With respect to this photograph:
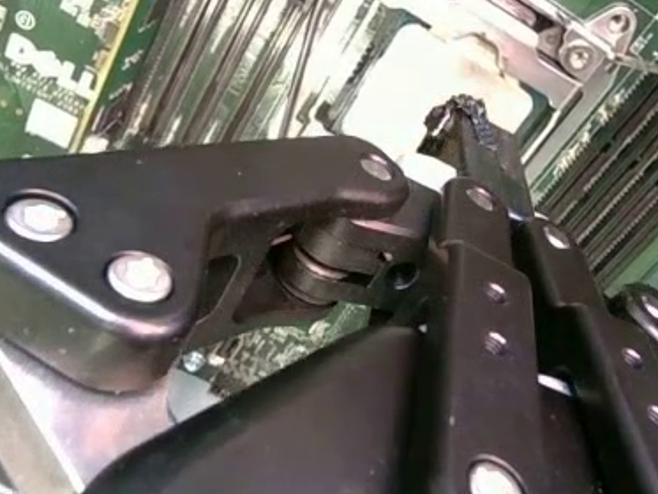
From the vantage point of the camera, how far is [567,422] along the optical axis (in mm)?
89

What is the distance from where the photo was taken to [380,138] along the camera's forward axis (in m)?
0.199

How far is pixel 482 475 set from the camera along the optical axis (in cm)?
6.5

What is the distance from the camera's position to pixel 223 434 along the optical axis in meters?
0.068

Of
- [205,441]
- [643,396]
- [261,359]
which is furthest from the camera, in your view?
[261,359]

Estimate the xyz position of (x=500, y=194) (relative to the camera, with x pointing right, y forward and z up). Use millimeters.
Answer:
(34, 134, 10)

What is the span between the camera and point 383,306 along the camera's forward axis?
12.0 centimetres

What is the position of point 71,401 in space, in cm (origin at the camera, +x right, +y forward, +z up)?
(-2.5, 7.4, -1.5)

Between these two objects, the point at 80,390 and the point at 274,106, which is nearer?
the point at 80,390

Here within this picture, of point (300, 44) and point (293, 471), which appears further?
point (300, 44)

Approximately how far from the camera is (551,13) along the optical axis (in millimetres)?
172

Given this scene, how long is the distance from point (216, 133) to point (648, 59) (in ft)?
0.414

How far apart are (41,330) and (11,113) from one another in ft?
0.563

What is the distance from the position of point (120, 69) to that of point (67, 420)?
0.425 feet

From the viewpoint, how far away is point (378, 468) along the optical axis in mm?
71

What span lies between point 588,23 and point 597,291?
95mm

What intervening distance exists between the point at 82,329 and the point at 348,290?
2.10 inches

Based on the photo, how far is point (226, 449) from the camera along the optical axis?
6.6 cm

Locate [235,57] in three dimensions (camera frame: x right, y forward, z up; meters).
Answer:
(-0.026, 0.197, 0.053)

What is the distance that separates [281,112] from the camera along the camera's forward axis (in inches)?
8.09

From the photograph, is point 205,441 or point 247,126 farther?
point 247,126

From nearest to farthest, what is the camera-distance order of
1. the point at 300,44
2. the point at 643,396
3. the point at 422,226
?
the point at 643,396 → the point at 422,226 → the point at 300,44

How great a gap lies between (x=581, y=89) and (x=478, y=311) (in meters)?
0.123
